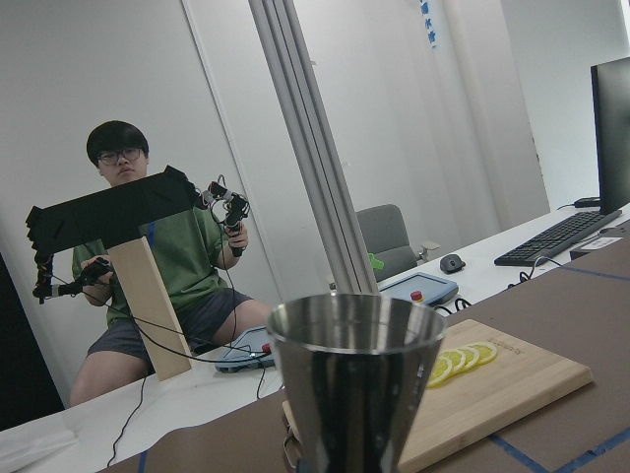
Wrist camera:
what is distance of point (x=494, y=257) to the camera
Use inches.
Estimated at 55.0 inches.
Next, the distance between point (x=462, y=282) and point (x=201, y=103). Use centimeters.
The distance is about 183.6 centimeters.
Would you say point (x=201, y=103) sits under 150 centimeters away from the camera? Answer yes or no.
No.
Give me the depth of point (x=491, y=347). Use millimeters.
About 623 millimeters from the camera.
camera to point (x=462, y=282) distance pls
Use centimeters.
Roughly 127.2 centimeters from the viewpoint.
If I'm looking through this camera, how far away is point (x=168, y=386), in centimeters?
Its depth is about 122.1 centimeters.
